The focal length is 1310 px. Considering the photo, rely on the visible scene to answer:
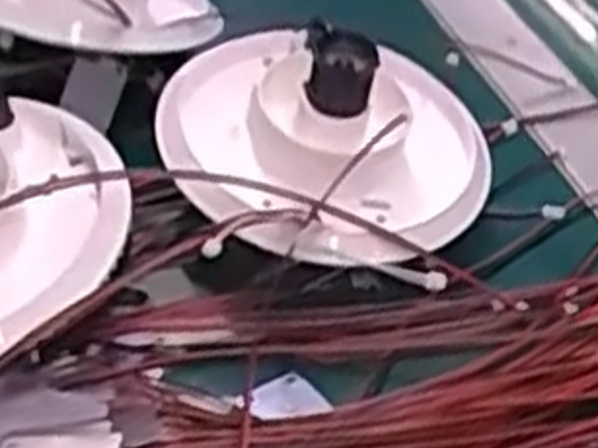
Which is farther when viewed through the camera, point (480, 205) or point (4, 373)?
point (480, 205)

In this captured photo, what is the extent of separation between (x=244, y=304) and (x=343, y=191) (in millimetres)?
55

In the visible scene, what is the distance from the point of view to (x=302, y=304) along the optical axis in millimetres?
478

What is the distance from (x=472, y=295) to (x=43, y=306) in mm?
152

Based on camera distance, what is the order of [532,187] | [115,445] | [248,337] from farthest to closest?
[532,187] > [248,337] > [115,445]

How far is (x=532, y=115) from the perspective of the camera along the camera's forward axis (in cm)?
58.5

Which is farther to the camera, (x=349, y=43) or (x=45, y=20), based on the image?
(x=45, y=20)

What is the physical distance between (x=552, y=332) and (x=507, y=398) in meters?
0.04

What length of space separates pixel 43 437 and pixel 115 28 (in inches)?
8.14

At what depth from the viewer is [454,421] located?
41.8 cm

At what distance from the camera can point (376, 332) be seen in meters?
0.46

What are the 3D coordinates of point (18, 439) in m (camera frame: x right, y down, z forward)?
(-0.086, 0.067, 0.417)

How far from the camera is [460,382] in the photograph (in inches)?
16.96

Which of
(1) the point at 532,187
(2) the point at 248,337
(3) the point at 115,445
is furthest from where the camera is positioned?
(1) the point at 532,187

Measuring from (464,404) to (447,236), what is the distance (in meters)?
0.08

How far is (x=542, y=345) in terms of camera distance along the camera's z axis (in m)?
0.44

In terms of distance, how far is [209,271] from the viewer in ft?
1.65

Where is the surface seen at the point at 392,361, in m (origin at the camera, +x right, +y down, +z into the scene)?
(0.033, 0.048, 0.458)

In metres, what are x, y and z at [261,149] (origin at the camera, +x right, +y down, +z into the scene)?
(-0.014, -0.028, 0.495)

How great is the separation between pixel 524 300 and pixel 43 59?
0.843 ft

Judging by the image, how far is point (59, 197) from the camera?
17.64 inches

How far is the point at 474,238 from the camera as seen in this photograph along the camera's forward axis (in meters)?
0.49

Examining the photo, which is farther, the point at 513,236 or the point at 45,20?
the point at 45,20
